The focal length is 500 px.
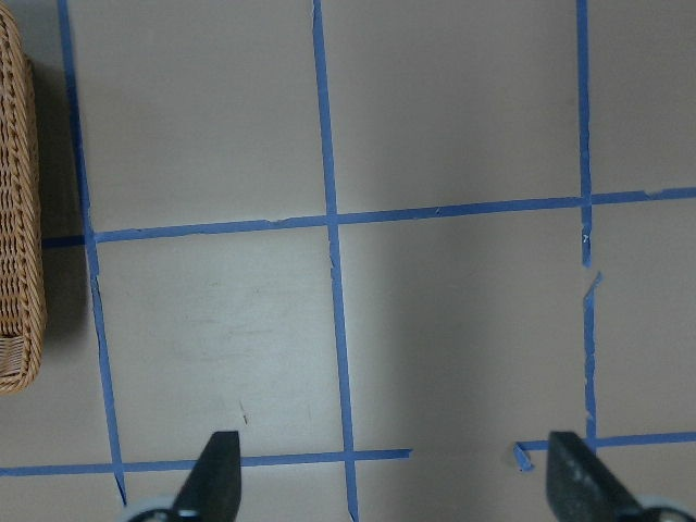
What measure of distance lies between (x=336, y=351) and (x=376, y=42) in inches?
11.60

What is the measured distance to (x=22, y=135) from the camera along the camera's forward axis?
42.1cm

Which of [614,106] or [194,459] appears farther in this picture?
[194,459]

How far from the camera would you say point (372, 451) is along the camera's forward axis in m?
0.507

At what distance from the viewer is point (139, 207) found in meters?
0.488

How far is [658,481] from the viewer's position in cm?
50.1

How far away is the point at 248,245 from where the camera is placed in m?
0.489

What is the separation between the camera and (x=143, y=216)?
0.489 meters

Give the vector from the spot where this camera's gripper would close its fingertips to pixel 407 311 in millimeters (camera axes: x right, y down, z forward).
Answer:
(42, -10, 330)

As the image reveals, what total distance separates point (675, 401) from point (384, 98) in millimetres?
408

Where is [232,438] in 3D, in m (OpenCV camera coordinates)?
(-0.033, 0.049, 0.141)

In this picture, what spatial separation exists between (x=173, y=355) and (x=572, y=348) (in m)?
0.392

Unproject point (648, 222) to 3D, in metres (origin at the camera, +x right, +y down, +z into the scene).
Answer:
(0.280, -0.038, 0.474)

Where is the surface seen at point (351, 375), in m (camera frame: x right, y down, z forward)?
(0.001, 0.112, 0.499)

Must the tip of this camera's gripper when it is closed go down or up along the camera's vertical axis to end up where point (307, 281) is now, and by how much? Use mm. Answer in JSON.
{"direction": "up", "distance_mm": 40}

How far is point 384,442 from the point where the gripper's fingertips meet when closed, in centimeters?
36.7

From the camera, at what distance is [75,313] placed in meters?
0.502

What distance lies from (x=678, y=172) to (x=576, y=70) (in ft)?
0.441

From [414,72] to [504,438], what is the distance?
14.36 inches

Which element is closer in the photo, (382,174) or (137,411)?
(382,174)

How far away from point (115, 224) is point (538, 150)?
41.0 cm

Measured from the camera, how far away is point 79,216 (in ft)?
1.613

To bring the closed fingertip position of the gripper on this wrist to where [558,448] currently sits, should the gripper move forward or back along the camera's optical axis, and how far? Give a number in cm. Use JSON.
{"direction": "back", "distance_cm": 2.3}

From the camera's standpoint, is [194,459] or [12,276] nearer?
[12,276]

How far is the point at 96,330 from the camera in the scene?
503 millimetres
